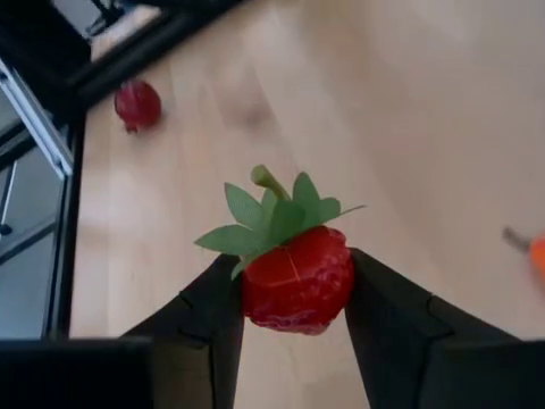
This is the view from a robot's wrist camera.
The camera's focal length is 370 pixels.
Prompt: Is the distance from the camera to the spot at pixel (x=94, y=119) smaller than the distance from the camera to the leafy cap at (x=281, y=214)?
Response: nope

Prompt: How far does the camera sit from the red strawberry at (x=295, y=278)? Use millimeters. Roughly is fine. Reply in plain English.
Response: The camera is 88 mm from the red strawberry at (x=295, y=278).

Prompt: Depth to the spot at pixel (x=467, y=177), please. Use millimeters. Roughly is fine. Reply in plain English.
Response: Roughly 217 mm.

Prompt: distance from camera to the spot at pixel (x=6, y=286)? Use millimeters. Roughly is fine. Reply in plain English.
Response: Its depth is about 1838 mm.

Prompt: Which has the larger distance to the camera, the spot at pixel (x=72, y=182) or the spot at pixel (x=362, y=352)? Reply in plain English.
Response: I think the spot at pixel (x=72, y=182).

Prompt: Which is farther away in this picture, the spot at pixel (x=392, y=358) or the spot at pixel (x=57, y=268)? Reply in plain English.
Response: The spot at pixel (x=57, y=268).

Prompt: need distance the spot at pixel (x=362, y=352) to the leafy cap at (x=281, y=214)
Use millimeters. Roughly is fine. Reply in plain English.
Response: Close to 39 mm.

